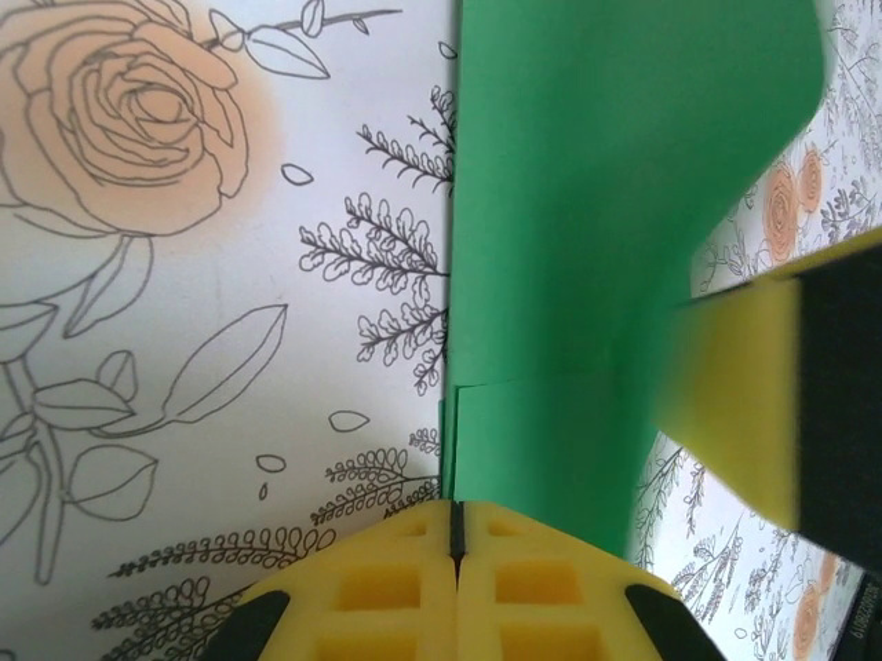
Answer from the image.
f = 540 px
Question: Would the gripper still be short of the green paper at <620, 123> after advancing 10 cm in the direction it points?
Answer: No

Question: Do we move right or left to line up with the green paper at <620, 123>?
Answer: Relative to my fingers, the green paper at <620, 123> is on my right.

Question: According to the camera on the gripper, do we move up or down to point at the green paper at <620, 123>?
Answer: As shown by the wrist cam, the gripper reaches the green paper at <620, 123> in aim by moving up.

